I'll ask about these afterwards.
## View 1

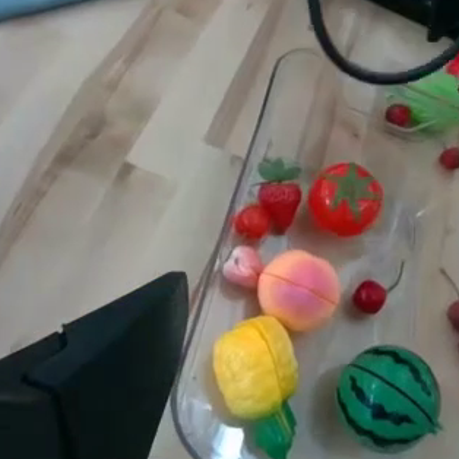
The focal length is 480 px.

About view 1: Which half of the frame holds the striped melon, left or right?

Right

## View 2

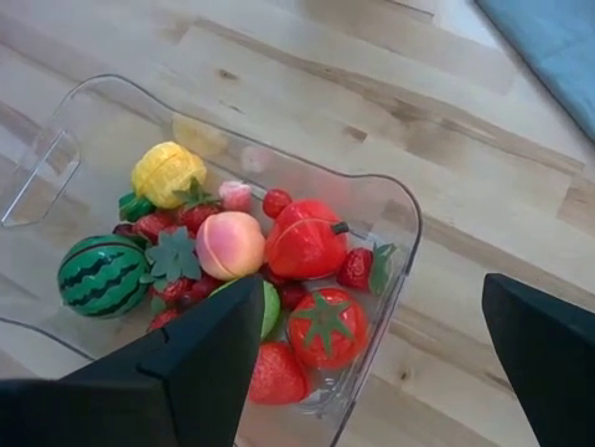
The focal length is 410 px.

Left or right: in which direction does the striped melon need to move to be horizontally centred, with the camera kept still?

Right

